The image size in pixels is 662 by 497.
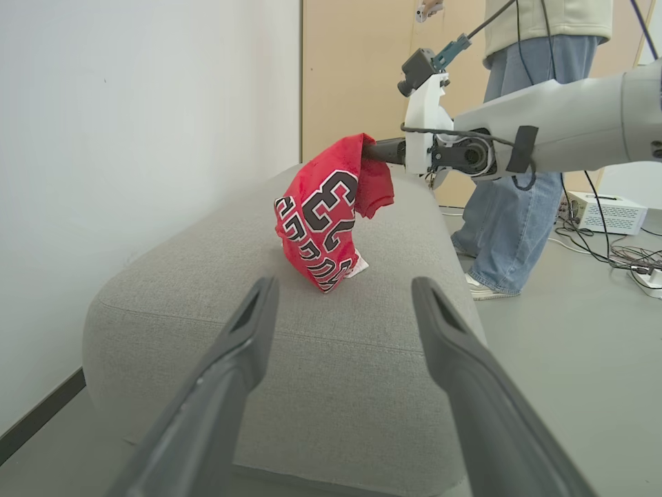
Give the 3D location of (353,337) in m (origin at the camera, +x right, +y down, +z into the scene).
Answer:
(0.028, 0.107, 0.401)

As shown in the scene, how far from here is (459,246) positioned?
1389 millimetres

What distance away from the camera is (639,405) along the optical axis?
0.678 meters

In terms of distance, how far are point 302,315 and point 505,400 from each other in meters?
0.365

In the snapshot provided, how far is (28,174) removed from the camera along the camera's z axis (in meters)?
0.597

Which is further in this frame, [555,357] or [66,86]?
[555,357]

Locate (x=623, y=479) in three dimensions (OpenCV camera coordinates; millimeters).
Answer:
(528, 418, 526)

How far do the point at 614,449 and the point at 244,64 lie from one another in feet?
5.149

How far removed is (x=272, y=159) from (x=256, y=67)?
41.1 centimetres

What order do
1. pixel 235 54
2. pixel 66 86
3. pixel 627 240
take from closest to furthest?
pixel 66 86, pixel 235 54, pixel 627 240

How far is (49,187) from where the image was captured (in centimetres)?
63.5

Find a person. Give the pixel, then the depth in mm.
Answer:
(516, 206), 945 mm

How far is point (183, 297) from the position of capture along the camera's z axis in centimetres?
44.4

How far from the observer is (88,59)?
2.229 ft

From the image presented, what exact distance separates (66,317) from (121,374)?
0.371 metres

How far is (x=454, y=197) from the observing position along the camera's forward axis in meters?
2.020

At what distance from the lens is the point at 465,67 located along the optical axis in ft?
5.878

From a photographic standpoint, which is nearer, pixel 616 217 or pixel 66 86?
pixel 66 86
